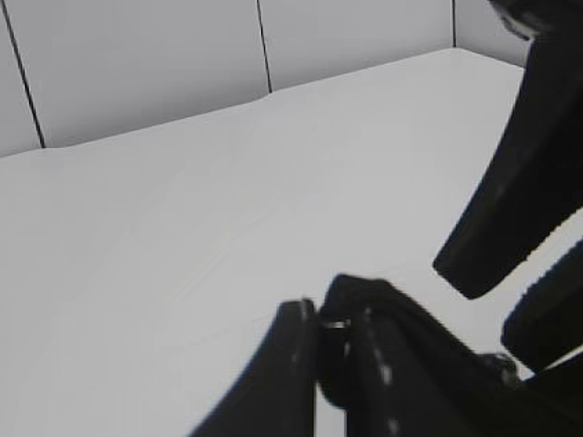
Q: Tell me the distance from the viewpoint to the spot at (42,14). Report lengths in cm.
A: Somewhere near 69.8 centimeters.
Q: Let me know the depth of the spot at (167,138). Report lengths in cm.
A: 78.6 centimeters.
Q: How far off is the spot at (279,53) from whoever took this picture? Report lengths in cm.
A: It's about 82.0 centimeters away.
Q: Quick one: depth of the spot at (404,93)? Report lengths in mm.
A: It's roughly 801 millimeters from the lens.
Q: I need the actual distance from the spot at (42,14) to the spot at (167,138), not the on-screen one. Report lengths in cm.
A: Estimated: 18.4 centimeters.
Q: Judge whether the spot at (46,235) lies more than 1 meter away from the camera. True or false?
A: false
